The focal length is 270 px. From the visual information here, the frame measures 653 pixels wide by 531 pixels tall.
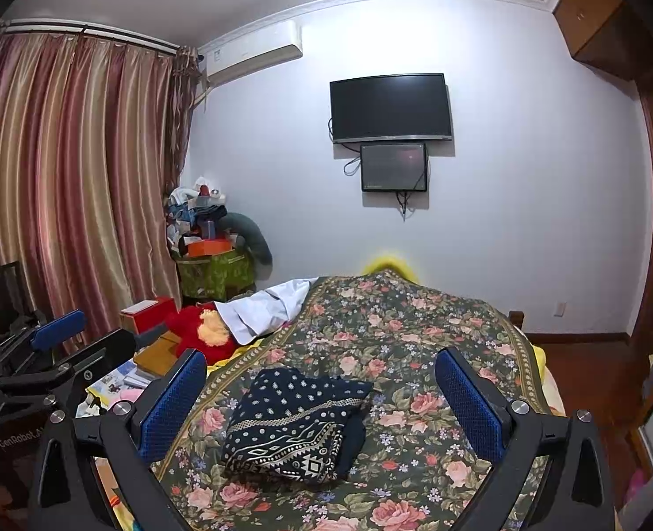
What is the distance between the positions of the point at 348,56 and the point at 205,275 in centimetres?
180.1

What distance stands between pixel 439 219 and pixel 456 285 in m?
0.435

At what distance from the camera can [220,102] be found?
187.4 centimetres

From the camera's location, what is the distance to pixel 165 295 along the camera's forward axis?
1.714 metres

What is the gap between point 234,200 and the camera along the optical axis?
203.2 centimetres

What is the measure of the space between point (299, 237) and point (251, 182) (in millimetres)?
574

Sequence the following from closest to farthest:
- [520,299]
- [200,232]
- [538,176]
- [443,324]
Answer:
[443,324] < [538,176] < [520,299] < [200,232]

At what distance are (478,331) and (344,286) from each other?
0.527 metres

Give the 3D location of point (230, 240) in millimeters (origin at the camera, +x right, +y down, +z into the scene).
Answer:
(-668, -172, 1807)

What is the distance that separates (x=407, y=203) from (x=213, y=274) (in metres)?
1.321

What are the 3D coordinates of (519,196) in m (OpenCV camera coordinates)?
(1.177, -0.425, 1.317)

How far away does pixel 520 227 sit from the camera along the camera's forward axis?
1361 mm

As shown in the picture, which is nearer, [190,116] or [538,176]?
[538,176]

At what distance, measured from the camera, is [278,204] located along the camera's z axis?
6.265 feet

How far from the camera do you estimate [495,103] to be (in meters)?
1.214

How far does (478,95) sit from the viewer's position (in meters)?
1.242

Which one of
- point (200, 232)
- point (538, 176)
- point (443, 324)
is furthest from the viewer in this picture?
point (200, 232)

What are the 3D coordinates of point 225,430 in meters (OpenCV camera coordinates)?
(-0.183, 0.302, 0.406)

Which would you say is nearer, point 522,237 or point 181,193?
point 522,237

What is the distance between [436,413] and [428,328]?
1.085ft

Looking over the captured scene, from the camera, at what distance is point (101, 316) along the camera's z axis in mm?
1252

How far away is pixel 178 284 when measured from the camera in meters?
1.798

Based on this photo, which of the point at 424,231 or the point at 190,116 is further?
the point at 190,116
